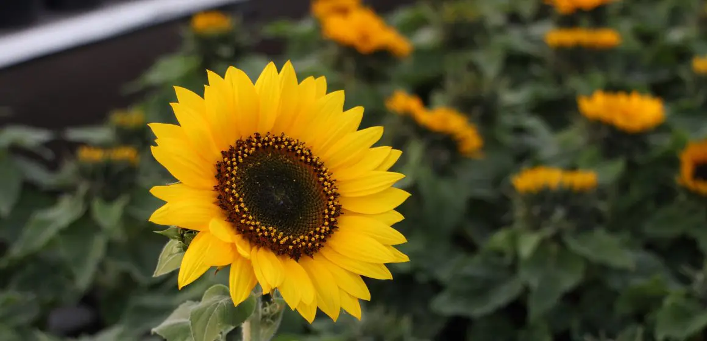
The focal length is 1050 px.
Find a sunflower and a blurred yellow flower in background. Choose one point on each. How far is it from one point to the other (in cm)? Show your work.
Sunflower: at (281, 189), depth ≈ 57.1 cm
Blurred yellow flower in background: at (364, 32), depth ≈ 102.1 cm
Difference across the image ≈ 15.3 cm
Depth difference = 102.1 - 57.1 = 45.0 cm
Distance = √(difference across the image² + depth difference²) = √(15.3² + 45.0²) = 47.5 cm
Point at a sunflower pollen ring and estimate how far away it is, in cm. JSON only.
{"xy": [278, 193], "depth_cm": 56.7}
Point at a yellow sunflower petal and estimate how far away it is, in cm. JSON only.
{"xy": [220, 110], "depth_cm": 53.7}
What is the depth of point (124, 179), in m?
0.935
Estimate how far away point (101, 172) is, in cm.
92.3
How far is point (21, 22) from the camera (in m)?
1.220
